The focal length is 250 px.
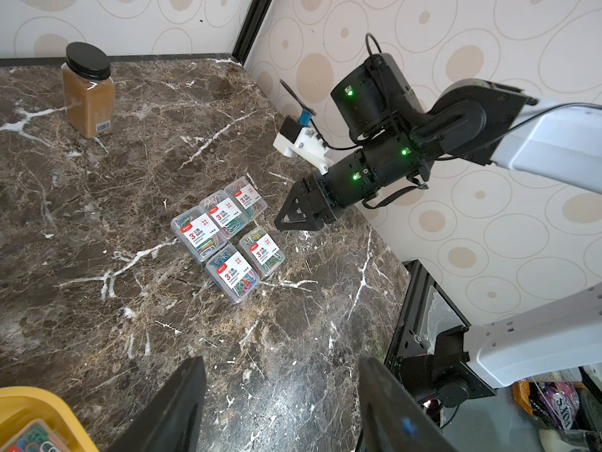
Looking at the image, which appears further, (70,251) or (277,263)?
(277,263)

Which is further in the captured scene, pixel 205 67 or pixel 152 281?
pixel 205 67

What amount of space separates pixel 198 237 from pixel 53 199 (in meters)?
0.17

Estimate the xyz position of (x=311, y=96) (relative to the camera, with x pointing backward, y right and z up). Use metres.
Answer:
(-0.671, 0.025, 0.320)

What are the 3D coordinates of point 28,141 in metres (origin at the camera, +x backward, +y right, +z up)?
(-0.291, -0.347, 0.100)

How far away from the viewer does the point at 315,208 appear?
32.8 cm

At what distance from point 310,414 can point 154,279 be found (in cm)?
27.5

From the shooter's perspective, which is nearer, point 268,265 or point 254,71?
point 268,265

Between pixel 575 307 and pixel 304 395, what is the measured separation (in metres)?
0.34

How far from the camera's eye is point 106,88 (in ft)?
0.99

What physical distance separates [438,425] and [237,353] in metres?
0.41

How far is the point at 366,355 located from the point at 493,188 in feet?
1.39

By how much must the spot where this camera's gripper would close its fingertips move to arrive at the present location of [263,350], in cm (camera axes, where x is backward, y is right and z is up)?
(-26.2, -4.7, -11.5)

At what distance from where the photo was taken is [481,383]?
1.215ft

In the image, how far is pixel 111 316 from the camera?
0.27 meters

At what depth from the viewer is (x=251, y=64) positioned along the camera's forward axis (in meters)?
0.71

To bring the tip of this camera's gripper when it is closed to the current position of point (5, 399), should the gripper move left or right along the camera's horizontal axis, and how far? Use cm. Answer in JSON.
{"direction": "left", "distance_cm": 20.6}

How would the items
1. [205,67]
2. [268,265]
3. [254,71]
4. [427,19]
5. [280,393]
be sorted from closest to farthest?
[280,393], [268,265], [427,19], [205,67], [254,71]

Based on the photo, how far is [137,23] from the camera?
1.477ft

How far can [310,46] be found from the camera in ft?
2.04

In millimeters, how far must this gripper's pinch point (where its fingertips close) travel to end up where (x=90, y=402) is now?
264

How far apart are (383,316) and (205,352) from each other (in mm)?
370

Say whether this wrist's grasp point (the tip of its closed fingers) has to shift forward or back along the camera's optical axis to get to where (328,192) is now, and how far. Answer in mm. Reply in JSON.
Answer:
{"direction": "forward", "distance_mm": 240}

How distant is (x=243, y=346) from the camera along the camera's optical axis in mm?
343

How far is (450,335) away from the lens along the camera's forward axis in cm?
42.1

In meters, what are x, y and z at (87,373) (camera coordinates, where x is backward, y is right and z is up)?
(-0.237, -0.216, -0.139)

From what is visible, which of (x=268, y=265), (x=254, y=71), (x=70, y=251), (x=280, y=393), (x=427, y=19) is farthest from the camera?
(x=254, y=71)
